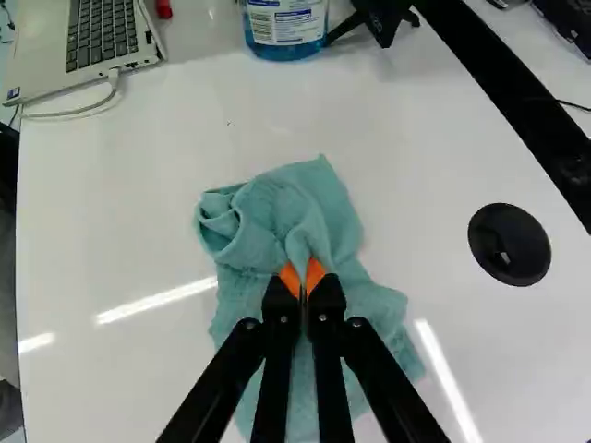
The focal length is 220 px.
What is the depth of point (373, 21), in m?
0.25
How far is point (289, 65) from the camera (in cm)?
30.4
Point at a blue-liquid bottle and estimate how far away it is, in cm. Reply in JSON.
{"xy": [285, 28], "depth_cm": 26.5}
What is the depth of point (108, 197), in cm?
24.0
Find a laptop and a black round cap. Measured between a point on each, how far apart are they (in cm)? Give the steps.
Laptop: pixel (102, 31), depth ≈ 30.3 cm
Black round cap: pixel (508, 245), depth ≈ 22.7 cm
Difference in the image plane ≈ 58.8 cm
Depth difference = 30.3 - 22.7 = 7.6 cm
Distance = √(difference in the image plane² + depth difference²) = √(58.8² + 7.6²) = 59.3 cm
